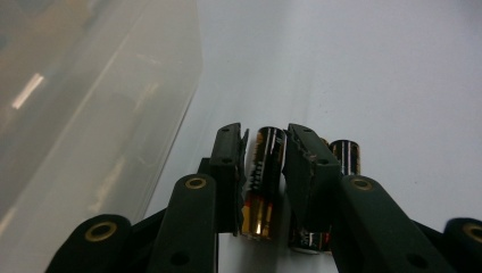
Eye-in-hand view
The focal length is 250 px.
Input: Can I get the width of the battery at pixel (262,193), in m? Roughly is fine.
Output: I'd estimate 0.01 meters.
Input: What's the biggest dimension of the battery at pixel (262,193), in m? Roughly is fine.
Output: It's about 0.05 meters long.
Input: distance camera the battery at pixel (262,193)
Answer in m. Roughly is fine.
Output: Its depth is about 0.09 meters.
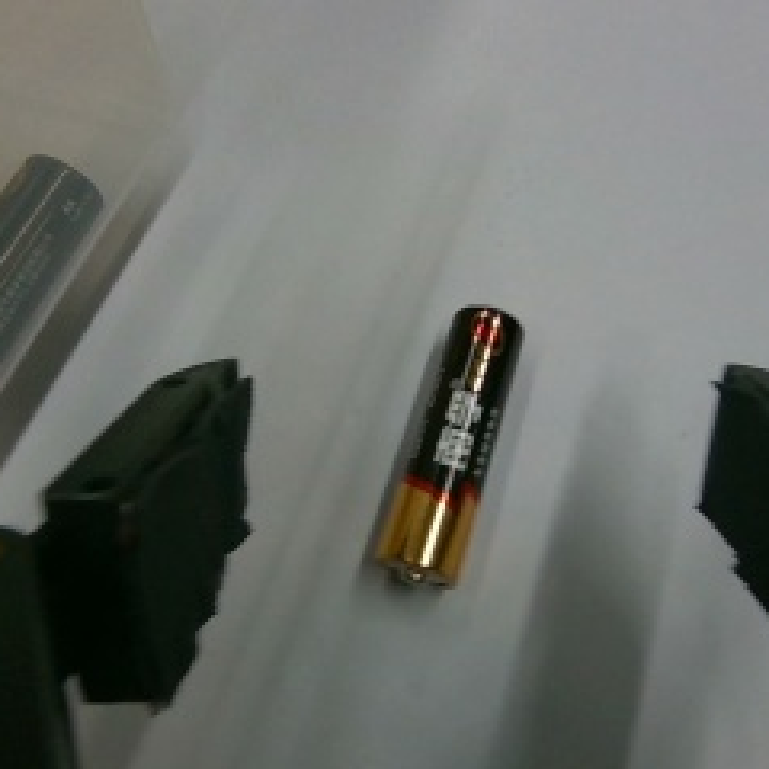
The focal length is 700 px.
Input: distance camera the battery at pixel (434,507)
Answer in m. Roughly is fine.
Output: Its depth is about 0.11 meters.
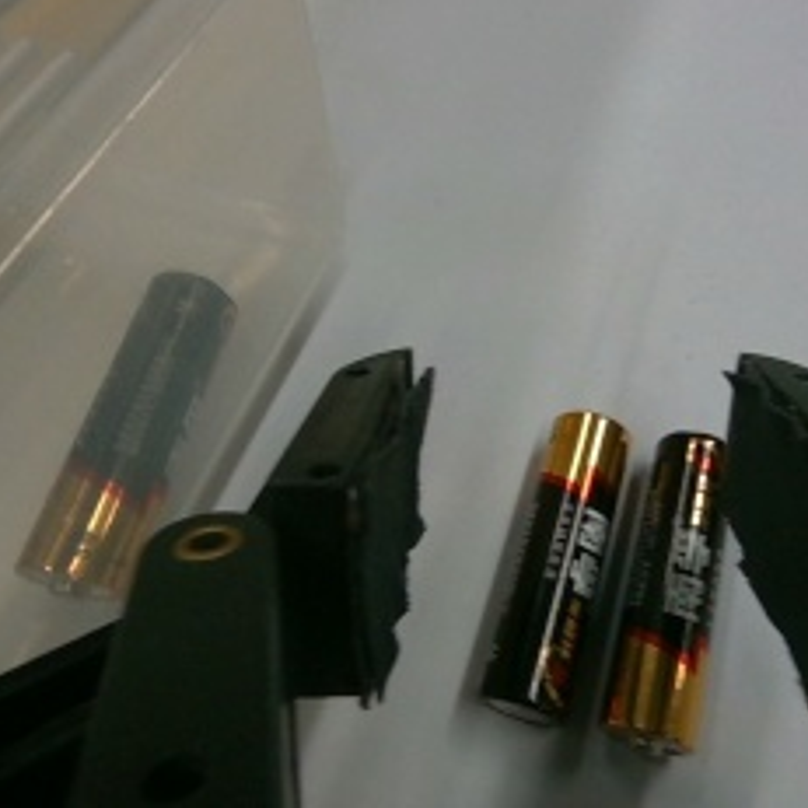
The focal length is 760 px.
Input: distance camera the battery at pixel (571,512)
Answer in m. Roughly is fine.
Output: Its depth is about 0.12 meters.
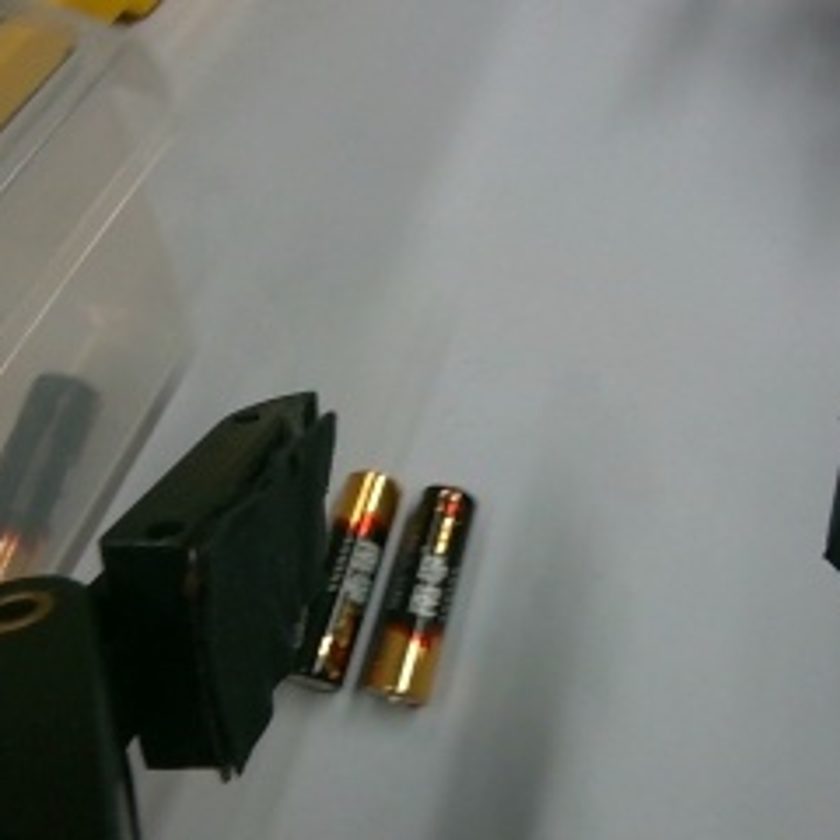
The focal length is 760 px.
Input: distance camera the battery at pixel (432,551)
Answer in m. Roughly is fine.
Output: Its depth is about 0.17 meters.
